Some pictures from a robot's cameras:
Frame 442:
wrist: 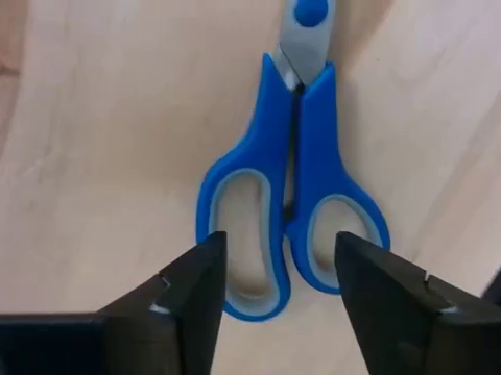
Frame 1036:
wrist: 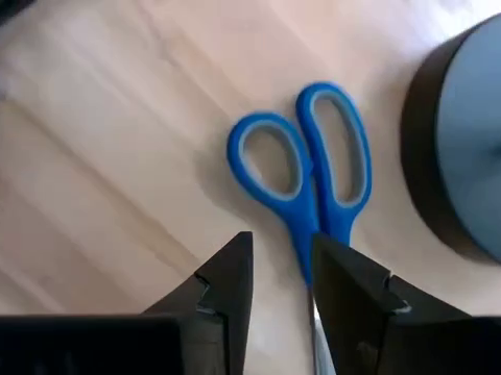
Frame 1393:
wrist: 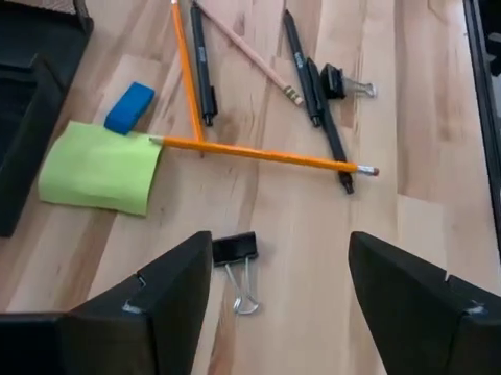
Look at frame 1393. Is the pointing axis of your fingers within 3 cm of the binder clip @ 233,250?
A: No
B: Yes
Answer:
A
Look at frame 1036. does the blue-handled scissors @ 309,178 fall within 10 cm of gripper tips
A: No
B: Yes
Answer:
B
